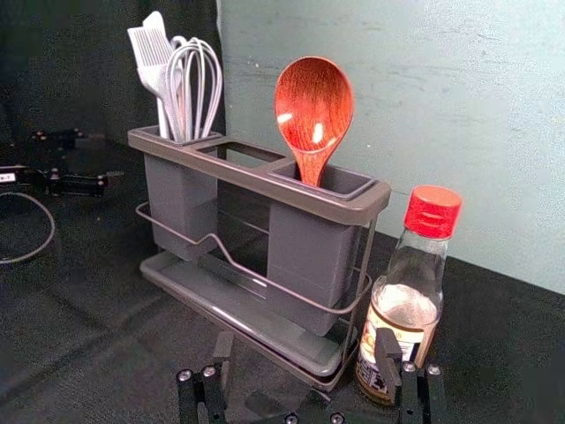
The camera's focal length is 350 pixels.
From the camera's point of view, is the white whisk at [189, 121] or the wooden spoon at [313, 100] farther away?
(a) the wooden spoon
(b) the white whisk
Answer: (b) the white whisk
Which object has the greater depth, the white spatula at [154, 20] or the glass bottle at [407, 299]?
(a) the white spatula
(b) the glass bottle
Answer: (a) the white spatula
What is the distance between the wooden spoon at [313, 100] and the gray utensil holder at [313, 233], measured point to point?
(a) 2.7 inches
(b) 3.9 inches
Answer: (b) 3.9 inches
